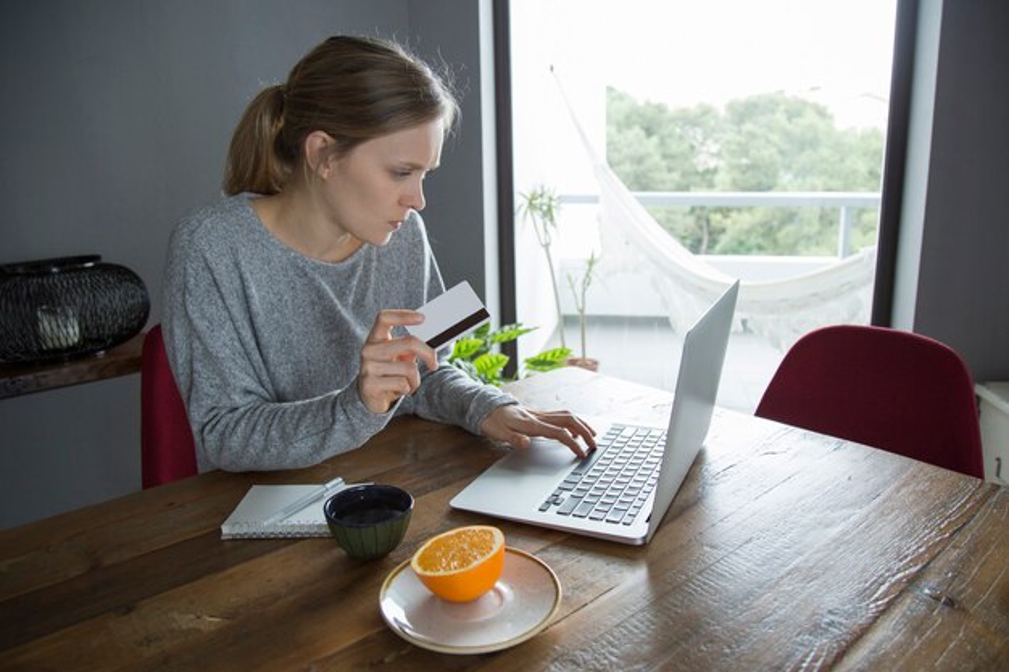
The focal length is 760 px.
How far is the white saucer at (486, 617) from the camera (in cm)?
73.2
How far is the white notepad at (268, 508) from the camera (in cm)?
92.8
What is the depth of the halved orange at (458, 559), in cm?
74.8
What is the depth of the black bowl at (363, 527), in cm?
85.6
